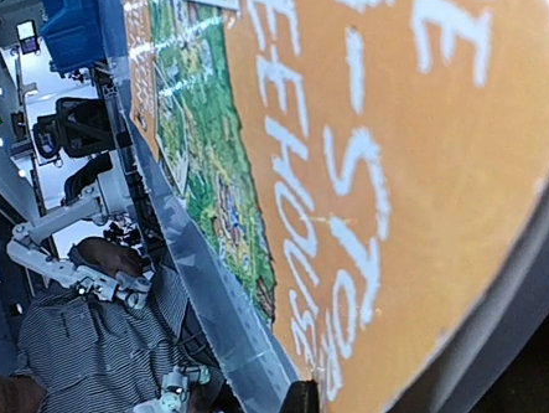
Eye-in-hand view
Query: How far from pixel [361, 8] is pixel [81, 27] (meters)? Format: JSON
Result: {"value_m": 0.822}
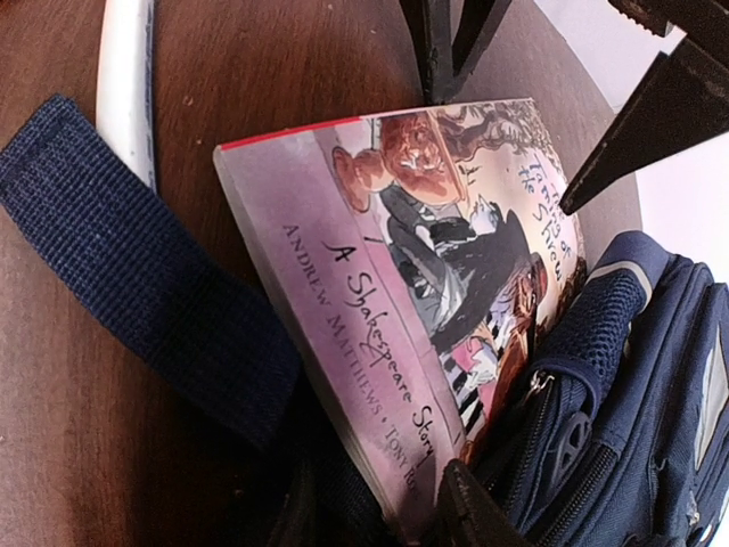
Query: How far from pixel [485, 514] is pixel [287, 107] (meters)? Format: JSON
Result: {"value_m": 0.110}
